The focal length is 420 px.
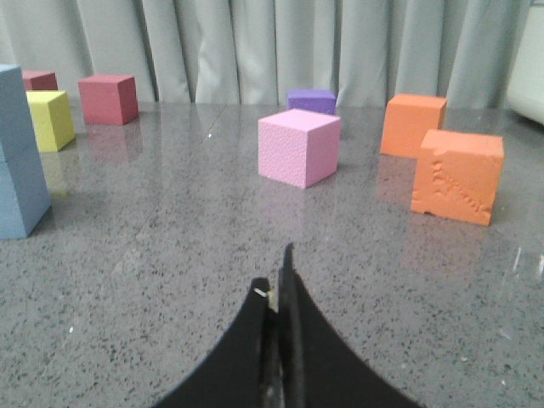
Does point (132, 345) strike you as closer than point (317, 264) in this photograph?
Yes

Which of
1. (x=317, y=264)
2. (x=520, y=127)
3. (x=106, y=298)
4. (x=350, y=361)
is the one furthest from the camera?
(x=520, y=127)

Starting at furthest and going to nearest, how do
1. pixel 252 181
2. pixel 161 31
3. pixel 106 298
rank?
pixel 161 31
pixel 252 181
pixel 106 298

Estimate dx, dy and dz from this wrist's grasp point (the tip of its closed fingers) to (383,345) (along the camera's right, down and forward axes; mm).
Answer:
(59, 50, 111)

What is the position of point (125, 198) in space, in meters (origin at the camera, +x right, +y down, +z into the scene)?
(-0.134, 0.004, 0.391)

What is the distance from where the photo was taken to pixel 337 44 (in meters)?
0.715

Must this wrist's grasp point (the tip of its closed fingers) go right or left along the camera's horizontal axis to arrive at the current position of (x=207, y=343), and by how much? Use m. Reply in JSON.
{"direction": "left", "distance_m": 0.036}

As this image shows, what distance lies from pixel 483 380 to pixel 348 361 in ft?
0.568

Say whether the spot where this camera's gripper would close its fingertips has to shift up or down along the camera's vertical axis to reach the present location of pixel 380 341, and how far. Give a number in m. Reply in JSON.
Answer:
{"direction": "down", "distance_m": 0.048}

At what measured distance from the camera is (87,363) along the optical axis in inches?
8.47

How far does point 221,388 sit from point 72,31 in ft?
2.627

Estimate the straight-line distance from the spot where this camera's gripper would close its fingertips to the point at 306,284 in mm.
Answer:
163

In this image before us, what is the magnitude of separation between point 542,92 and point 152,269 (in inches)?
22.00

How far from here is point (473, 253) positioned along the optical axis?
0.311m

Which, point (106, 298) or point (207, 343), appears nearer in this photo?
point (207, 343)

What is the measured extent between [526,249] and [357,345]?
17.6cm

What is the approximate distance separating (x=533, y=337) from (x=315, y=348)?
0.702 feet

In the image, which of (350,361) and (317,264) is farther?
(317,264)

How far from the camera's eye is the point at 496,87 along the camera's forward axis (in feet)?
2.349

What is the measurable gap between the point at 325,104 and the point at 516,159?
0.769 feet

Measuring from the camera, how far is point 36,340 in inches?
9.01

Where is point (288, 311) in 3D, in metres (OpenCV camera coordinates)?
(0.004, 0.026, 0.092)

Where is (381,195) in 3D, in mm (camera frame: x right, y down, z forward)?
(108, 2, 403)

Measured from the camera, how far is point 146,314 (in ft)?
0.813

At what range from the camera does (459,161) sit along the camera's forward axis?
340 millimetres

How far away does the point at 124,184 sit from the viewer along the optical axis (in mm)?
420

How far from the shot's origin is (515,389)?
20.2 cm
